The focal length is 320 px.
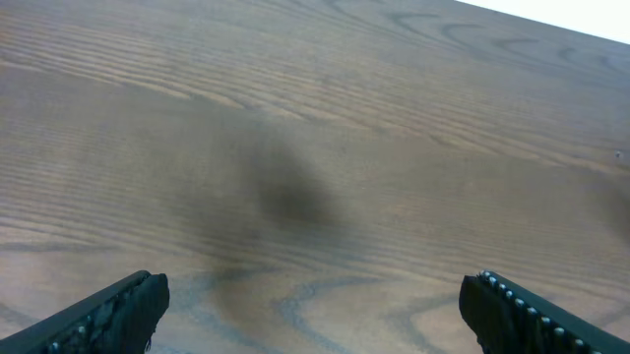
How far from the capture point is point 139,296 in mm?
86

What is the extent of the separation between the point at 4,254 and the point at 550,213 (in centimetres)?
57.3

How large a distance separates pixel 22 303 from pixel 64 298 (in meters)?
0.028

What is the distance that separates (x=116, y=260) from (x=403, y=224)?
0.923ft

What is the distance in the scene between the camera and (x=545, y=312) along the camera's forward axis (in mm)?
70

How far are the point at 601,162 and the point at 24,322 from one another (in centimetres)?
69.6

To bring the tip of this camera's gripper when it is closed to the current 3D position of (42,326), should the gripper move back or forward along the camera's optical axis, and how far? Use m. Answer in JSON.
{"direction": "back", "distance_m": 0.034}

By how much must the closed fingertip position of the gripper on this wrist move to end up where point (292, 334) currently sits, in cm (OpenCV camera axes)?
(-2.1, 10.4, 18.4)

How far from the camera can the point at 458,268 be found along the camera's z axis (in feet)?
1.116

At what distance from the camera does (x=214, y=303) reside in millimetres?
279

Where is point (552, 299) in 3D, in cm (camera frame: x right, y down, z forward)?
(25.6, 13.3, 34.5)

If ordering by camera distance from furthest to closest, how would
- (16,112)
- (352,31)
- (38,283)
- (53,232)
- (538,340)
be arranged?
(352,31) → (16,112) → (53,232) → (38,283) → (538,340)

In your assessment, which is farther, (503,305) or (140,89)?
(140,89)

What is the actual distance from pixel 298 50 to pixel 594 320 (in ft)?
1.570

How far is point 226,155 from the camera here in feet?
1.147

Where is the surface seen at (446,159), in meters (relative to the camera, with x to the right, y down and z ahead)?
(0.164, -0.023, 0.408)

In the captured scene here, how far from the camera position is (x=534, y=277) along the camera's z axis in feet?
1.160

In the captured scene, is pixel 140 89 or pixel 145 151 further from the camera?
pixel 140 89

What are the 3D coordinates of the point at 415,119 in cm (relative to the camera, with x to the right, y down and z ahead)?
(13.2, -7.8, 43.1)

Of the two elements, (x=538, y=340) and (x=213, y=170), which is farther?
(x=213, y=170)

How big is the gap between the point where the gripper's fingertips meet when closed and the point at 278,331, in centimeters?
21.2

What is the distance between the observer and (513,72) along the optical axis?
527mm

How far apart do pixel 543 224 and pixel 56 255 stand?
51.7cm

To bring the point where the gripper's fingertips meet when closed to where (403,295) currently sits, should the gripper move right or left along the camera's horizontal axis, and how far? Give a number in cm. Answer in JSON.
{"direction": "right", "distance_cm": 8.5}

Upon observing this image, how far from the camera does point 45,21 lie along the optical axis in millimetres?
388

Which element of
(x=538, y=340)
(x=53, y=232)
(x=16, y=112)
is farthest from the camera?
(x=16, y=112)

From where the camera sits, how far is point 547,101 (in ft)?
1.668
